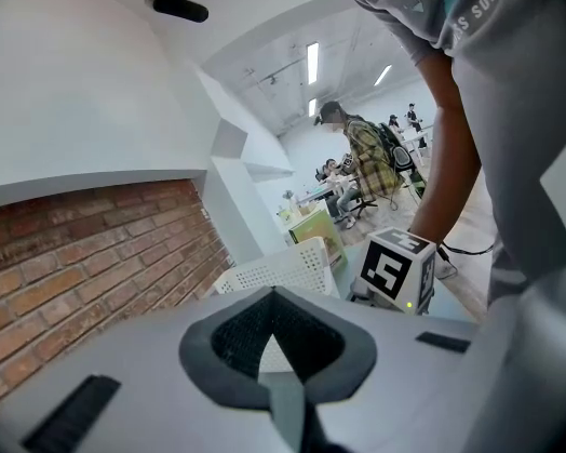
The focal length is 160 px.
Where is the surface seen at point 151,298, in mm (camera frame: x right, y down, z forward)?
(-420, 249, 425)

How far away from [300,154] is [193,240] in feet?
12.652

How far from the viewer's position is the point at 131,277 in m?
0.386

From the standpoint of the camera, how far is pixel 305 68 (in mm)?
2220

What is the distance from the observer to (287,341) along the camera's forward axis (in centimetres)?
9.3

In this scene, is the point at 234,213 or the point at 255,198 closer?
the point at 234,213

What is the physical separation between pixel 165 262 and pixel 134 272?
0.428 feet

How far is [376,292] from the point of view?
17.4 cm

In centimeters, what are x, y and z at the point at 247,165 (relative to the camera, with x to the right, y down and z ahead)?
(-31.5, -54.5, 138.2)

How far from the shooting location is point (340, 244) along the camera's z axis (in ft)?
1.991

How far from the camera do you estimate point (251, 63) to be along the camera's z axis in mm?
1721

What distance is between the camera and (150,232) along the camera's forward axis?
50.3 cm

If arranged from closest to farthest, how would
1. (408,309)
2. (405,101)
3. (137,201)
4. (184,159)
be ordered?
(408,309), (137,201), (184,159), (405,101)

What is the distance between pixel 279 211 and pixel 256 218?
68.0cm

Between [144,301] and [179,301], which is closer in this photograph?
[144,301]

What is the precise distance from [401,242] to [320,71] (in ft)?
12.196

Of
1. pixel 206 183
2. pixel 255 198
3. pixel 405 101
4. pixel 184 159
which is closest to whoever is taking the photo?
pixel 184 159

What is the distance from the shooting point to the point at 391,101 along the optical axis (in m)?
3.192

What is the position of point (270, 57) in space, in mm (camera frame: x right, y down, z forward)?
(-150, -2576, 1746)

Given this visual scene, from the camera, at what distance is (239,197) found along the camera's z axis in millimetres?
885

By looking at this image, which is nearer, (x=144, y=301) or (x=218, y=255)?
(x=144, y=301)

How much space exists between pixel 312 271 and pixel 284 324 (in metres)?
0.376

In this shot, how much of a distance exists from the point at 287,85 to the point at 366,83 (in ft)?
7.972
